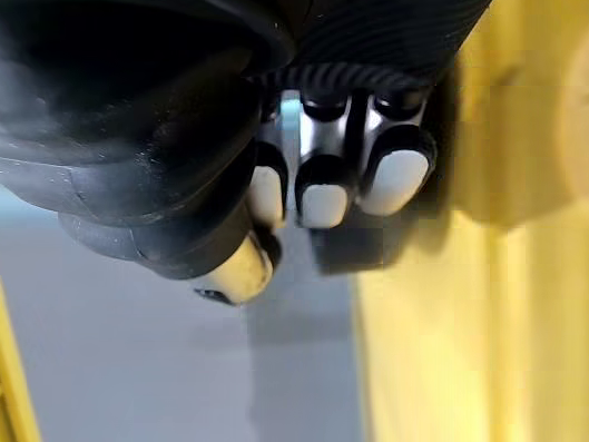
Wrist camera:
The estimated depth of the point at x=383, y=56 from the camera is 8.5 cm.
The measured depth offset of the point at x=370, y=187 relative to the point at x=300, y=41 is 5.2 cm.
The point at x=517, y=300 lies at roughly 14.4 cm from the camera.
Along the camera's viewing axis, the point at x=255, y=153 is 8.7 cm out.
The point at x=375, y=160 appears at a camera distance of 11.7 cm.
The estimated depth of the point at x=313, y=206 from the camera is 13.0 cm.
